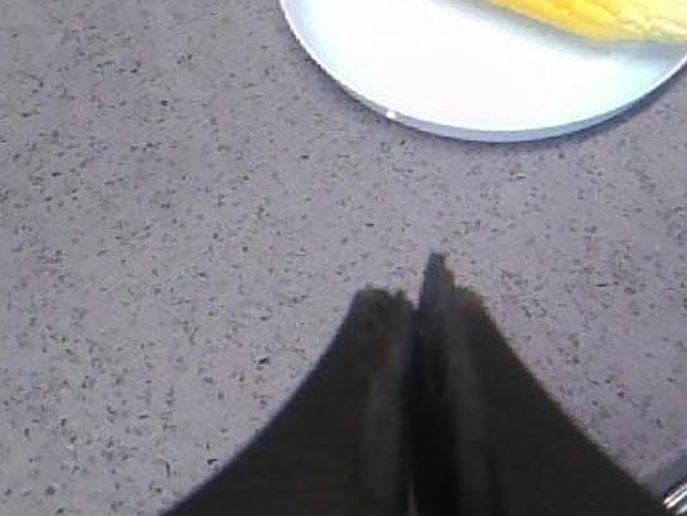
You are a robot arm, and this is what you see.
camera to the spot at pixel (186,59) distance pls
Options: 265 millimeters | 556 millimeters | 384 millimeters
384 millimeters

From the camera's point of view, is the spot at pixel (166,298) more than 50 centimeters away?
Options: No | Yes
No

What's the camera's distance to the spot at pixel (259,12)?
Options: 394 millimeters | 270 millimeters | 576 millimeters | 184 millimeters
394 millimeters

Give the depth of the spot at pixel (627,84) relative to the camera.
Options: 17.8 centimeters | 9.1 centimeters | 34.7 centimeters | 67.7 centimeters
34.7 centimeters

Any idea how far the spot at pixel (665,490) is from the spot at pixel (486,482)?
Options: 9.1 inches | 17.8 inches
9.1 inches

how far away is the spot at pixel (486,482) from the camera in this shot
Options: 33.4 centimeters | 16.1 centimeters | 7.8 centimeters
7.8 centimeters

